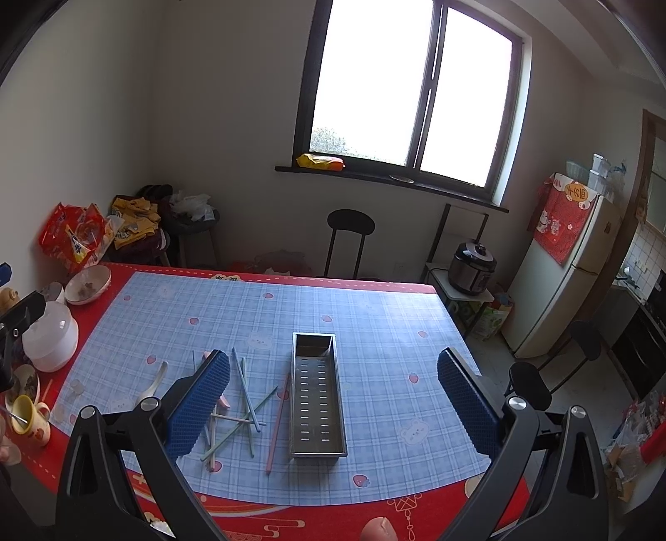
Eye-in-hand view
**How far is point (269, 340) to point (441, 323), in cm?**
Around 49 cm.

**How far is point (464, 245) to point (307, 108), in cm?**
Around 121 cm.

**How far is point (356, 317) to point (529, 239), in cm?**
Around 187 cm.

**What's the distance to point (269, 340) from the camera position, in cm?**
Approximately 59 cm.

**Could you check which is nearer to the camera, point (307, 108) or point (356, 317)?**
The closer one is point (356, 317).

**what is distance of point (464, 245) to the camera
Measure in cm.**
It's about 140 cm away.

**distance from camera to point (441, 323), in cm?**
71 cm, roughly.

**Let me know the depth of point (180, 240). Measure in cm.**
The camera is 115 cm from point (180, 240).

